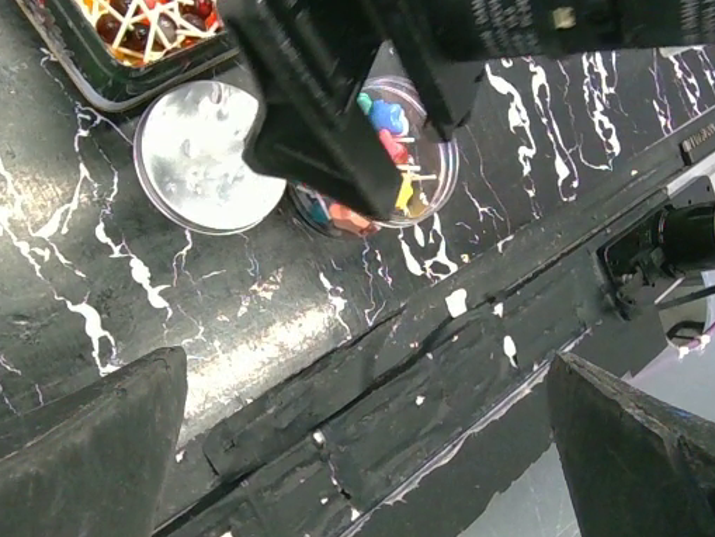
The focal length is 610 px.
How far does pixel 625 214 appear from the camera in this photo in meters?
0.546

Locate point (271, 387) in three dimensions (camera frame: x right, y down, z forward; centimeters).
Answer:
(-4.9, 6.8, 34.7)

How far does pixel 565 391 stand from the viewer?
13.4cm

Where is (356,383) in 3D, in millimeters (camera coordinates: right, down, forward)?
(-1, 72, 382)

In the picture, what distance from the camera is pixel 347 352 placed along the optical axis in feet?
1.244

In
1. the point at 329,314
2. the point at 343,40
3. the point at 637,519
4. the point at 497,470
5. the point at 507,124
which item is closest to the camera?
the point at 637,519

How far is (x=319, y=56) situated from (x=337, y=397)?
24.3 cm

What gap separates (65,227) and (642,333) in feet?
1.539

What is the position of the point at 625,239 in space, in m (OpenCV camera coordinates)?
(0.238, -0.025, 0.531)

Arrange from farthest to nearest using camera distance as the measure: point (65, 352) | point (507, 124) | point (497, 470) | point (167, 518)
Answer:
point (507, 124)
point (497, 470)
point (167, 518)
point (65, 352)

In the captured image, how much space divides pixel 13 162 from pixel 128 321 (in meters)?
0.092

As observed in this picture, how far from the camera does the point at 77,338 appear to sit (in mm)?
296

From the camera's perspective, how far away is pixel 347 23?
0.184 m

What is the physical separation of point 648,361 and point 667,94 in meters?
0.269

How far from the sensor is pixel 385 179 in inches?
8.85

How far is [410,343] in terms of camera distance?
0.409 m

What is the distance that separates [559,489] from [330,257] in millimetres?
260

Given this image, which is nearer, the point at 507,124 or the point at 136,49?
the point at 136,49

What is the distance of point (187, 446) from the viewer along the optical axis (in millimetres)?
318

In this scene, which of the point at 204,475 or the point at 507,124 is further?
the point at 507,124

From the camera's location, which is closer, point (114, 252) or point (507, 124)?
point (114, 252)

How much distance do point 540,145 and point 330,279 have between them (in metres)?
0.225

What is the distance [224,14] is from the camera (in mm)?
159
